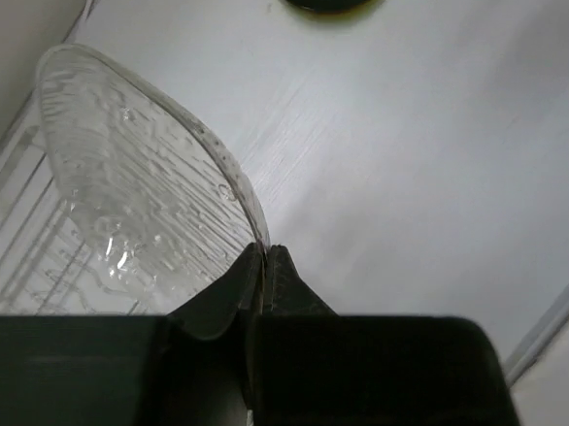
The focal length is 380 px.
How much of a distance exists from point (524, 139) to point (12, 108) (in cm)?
66.0

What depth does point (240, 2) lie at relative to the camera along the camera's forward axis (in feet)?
1.574

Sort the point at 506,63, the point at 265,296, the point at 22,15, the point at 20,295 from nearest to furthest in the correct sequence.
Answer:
the point at 265,296, the point at 506,63, the point at 22,15, the point at 20,295

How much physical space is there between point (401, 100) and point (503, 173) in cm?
13.7

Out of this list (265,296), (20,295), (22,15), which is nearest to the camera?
(265,296)

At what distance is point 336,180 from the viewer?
0.457 meters

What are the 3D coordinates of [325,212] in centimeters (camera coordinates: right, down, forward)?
(5.0, -0.1, 46.2)

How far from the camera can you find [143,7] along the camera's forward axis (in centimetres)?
51.2

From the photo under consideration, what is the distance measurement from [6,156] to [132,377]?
2.226 feet

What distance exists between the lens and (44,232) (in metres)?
0.553

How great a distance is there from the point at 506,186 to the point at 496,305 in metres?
0.131

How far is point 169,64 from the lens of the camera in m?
0.504

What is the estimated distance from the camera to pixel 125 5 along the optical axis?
0.517m

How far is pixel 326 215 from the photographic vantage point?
46.1 cm

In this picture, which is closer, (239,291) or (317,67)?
(239,291)

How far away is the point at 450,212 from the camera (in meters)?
0.429

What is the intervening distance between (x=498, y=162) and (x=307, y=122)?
0.219 metres

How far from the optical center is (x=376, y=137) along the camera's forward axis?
44.6 cm

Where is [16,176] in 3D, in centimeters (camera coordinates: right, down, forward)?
(-40.2, -5.5, 56.4)

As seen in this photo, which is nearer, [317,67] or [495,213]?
[495,213]

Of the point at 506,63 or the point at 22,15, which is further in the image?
the point at 22,15

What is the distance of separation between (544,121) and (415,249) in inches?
7.57

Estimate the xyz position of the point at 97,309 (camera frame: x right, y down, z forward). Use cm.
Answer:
(-26.2, 13.5, 53.0)
